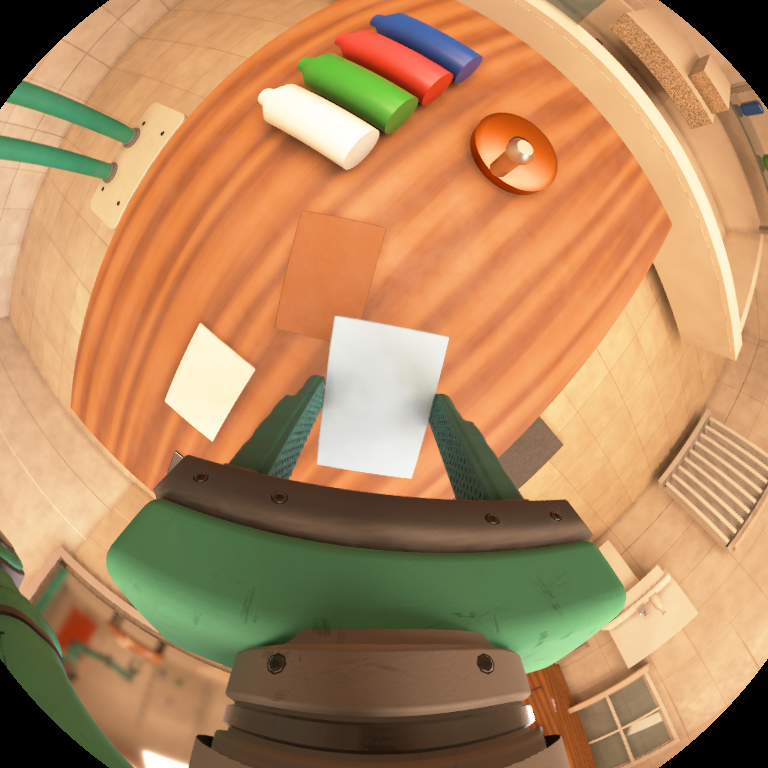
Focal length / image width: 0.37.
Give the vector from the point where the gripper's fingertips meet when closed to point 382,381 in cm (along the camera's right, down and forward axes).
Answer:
(0.3, -1.3, -0.8)

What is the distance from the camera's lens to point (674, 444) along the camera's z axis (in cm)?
150.0

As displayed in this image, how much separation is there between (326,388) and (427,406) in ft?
0.245

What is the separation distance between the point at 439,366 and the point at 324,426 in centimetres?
9.6

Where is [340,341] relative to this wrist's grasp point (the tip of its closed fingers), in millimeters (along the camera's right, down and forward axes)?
(-25, -40, -17)

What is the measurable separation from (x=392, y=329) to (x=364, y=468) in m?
0.113

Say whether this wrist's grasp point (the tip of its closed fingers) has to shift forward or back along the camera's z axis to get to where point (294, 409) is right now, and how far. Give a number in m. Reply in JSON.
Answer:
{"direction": "back", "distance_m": 0.068}

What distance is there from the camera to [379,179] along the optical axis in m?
0.241

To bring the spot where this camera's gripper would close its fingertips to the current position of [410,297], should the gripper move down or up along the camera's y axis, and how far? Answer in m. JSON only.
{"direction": "up", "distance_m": 0.101}

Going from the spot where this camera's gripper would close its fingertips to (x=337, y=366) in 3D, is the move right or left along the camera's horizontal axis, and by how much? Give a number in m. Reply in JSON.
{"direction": "left", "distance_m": 0.028}

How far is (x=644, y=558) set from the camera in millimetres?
1259

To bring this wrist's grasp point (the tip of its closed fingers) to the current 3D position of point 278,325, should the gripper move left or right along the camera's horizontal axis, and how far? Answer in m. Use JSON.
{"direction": "left", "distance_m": 0.108}

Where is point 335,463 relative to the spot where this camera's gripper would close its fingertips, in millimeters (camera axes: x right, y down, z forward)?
(-35, 53, 14)

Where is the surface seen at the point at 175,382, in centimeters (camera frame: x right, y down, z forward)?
(-26.7, -0.2, 29.7)

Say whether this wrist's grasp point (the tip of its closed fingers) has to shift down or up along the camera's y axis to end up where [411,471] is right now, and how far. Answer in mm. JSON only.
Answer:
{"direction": "down", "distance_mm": 60}

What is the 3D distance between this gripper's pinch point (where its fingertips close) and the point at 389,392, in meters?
0.011

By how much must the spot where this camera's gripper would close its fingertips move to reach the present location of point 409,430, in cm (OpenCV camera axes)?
(2.4, 2.4, 0.5)

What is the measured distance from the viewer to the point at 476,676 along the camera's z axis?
0.024m

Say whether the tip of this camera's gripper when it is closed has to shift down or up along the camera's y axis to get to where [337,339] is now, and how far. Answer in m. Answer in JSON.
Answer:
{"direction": "up", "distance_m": 0.042}

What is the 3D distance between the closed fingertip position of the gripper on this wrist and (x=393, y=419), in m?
0.019
